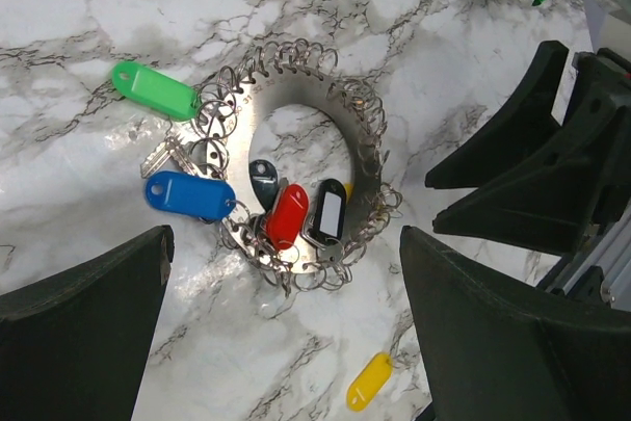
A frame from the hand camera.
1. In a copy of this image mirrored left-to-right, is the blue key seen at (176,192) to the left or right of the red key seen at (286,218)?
right
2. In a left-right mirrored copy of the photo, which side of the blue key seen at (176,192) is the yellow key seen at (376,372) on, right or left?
left
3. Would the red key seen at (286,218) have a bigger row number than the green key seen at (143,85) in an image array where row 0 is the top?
yes
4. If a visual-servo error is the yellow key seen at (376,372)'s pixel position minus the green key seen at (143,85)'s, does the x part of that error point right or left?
right
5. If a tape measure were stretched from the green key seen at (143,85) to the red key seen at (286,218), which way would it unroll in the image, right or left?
right
